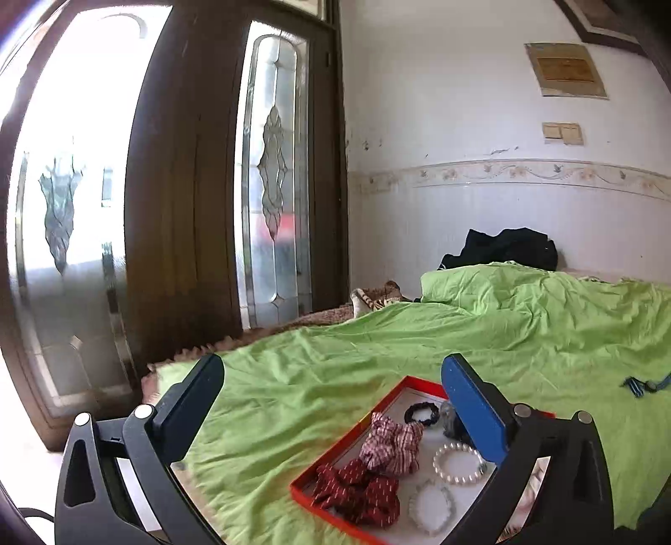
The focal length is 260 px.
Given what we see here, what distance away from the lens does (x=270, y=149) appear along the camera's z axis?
94.8 cm

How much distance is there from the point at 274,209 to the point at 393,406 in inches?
34.88

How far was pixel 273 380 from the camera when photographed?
0.401 m

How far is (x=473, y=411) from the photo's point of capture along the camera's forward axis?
0.242 feet

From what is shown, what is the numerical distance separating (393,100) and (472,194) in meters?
0.629

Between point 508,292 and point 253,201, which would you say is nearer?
point 508,292

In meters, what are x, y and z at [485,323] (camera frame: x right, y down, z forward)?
(0.360, 0.103, 0.534)

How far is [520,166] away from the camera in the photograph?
0.707 metres

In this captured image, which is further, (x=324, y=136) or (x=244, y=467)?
(x=324, y=136)

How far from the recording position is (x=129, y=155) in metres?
0.569

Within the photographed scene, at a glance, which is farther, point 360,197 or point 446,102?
point 360,197

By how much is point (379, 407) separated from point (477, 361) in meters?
0.268

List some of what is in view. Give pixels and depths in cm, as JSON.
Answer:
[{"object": "tray", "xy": [430, 455], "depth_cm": 23.7}]

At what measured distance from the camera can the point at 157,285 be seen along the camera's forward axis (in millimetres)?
720

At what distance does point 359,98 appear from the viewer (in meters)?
1.162

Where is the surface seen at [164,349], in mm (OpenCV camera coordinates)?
(-598, 246, 747)

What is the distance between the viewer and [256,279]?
3.292 feet

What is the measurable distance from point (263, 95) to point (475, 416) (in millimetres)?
1214
